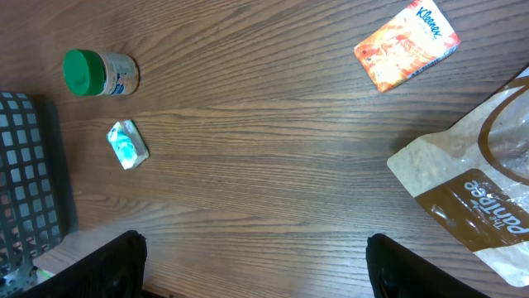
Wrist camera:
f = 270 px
<question>Give the two-axis move, ignoring depth, that centers the gripper on the orange packet @ column 406, row 45. Answer in metres.</question>
<answer>0.129m to the right, 0.055m up.</answer>
<question>Along the approach axis only, how far from the fingertips to the orange packet @ column 406, row 45? Answer in metres.</question>
<answer>Approx. 0.186m.</answer>
<question>What's the fingertip-to-target distance if the target is the bag @ column 478, row 190? Answer in metres.</question>
<answer>Approx. 0.215m.</answer>
